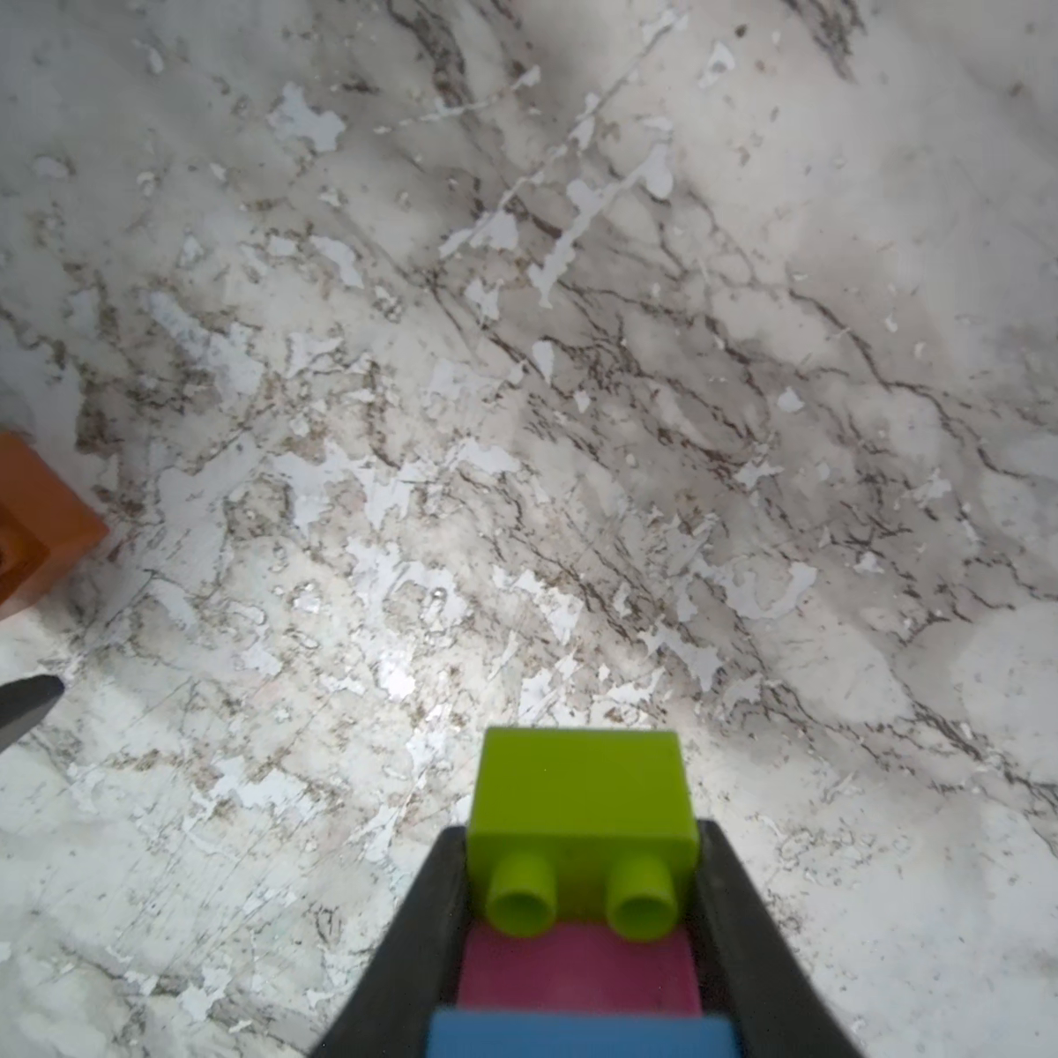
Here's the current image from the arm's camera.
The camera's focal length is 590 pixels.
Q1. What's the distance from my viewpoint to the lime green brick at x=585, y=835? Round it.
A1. 8 cm

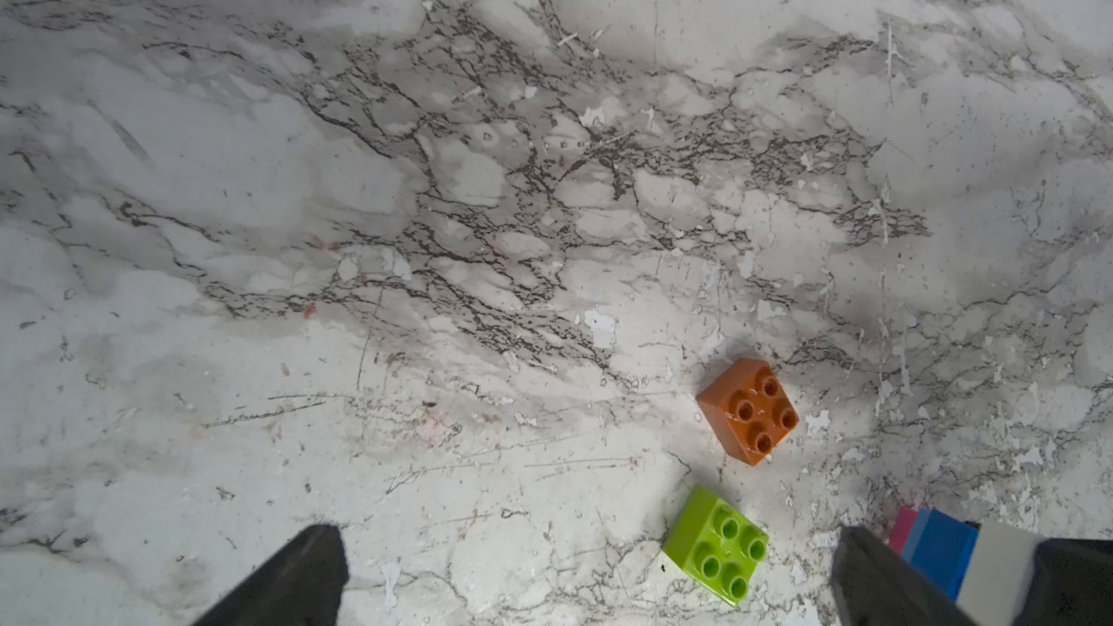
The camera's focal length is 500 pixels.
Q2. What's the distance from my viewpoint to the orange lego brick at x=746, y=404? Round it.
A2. 22 cm

